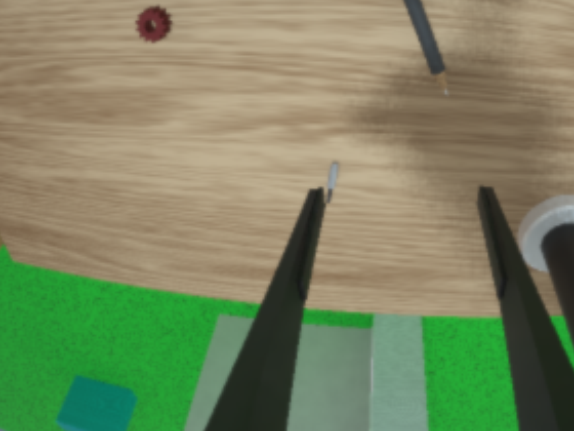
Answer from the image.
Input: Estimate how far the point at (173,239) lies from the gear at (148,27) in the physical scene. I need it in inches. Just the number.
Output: 9.3
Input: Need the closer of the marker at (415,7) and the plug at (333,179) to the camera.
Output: marker
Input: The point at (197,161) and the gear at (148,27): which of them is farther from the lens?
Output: point at (197,161)
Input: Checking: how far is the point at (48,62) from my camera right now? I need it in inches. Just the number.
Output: 15.8
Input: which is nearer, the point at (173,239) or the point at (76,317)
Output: point at (173,239)
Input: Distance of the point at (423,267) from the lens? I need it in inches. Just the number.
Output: 18.5
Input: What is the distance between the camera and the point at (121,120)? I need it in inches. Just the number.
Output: 16.7
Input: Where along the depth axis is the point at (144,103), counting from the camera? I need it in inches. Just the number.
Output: 16.1
